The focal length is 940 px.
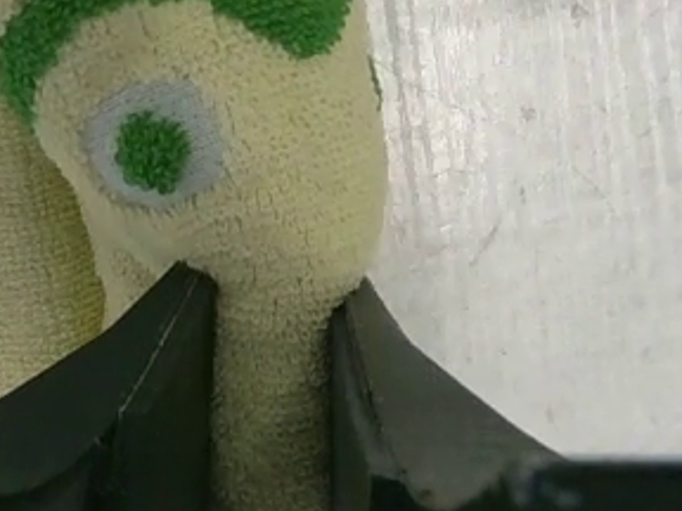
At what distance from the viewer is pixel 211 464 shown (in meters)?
0.134

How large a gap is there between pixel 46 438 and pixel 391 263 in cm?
10.5

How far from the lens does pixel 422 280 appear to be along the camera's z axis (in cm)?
18.0

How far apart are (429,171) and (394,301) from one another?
0.026 meters

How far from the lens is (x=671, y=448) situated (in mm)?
209

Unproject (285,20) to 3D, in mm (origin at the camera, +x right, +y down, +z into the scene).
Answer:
(-7, -30, 116)

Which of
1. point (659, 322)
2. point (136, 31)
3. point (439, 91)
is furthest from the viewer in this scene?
point (659, 322)

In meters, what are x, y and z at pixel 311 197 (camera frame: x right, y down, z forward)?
(-0.004, -0.008, 0.123)

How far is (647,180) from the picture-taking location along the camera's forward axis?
186 millimetres

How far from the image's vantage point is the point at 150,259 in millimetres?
130

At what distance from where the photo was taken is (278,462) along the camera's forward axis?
133 mm

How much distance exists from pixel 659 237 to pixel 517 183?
3.5 centimetres

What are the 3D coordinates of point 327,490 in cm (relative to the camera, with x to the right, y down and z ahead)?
(-0.2, 3.4, 13.7)

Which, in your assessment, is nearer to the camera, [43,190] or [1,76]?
[1,76]

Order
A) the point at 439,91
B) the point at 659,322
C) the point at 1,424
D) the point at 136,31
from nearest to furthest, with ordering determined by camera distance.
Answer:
the point at 1,424, the point at 136,31, the point at 439,91, the point at 659,322

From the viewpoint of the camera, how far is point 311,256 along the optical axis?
0.125m

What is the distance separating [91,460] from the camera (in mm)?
73

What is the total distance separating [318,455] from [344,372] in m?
0.031

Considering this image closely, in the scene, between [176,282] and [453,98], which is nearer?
[176,282]

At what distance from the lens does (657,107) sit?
18.1 cm

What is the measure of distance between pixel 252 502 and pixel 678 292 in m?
0.106

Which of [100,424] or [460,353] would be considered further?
[460,353]
